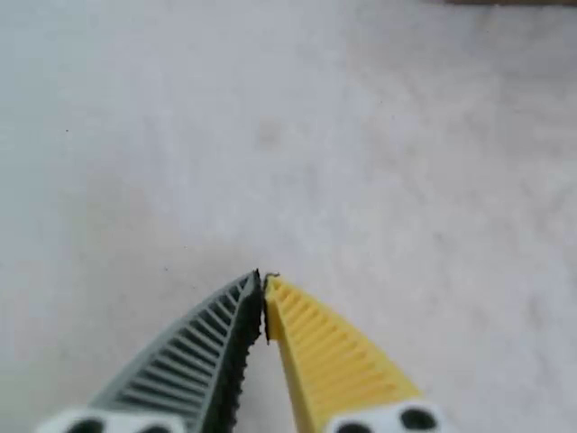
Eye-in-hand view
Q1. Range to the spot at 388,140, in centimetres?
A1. 16.6 cm.

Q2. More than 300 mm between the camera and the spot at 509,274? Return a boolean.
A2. False

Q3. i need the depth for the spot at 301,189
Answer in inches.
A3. 6.7 in.

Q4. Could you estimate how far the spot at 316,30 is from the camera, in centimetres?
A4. 19.0 cm.

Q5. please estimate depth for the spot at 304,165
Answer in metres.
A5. 0.173 m.

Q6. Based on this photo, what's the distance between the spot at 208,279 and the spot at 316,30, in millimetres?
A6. 124 mm.

